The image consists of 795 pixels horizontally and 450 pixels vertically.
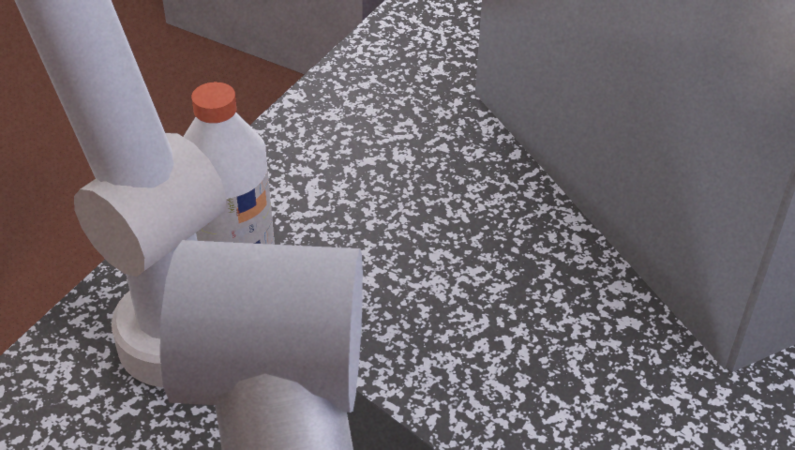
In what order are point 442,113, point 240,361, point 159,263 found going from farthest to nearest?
point 442,113 > point 159,263 > point 240,361

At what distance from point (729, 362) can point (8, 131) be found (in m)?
1.883

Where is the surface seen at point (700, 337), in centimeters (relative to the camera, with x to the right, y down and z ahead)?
(22.7, 8.5, 84.6)

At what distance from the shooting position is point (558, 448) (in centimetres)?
77.9

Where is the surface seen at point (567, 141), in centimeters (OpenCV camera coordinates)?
(14.1, -7.0, 93.5)

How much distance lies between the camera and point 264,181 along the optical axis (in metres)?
0.829

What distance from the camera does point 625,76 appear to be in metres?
0.828

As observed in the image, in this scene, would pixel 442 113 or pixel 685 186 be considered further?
pixel 442 113

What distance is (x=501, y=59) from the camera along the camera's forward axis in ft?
3.271

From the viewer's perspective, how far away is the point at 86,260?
2.093 meters

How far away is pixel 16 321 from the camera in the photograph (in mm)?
1984

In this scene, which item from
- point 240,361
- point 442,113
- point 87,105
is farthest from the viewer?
point 442,113

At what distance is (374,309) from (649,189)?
0.745ft

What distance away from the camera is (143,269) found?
0.719m

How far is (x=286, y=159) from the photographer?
995mm

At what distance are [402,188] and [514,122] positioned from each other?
0.125 metres

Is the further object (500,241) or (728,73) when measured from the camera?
(500,241)

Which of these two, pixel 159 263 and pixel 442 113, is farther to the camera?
pixel 442 113

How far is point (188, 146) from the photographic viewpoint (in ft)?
2.412

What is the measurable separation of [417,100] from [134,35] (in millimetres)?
1709

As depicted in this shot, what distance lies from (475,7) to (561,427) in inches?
20.81

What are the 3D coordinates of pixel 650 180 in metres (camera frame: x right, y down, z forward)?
(0.188, -0.033, 0.842)

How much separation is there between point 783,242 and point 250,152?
36.9 centimetres
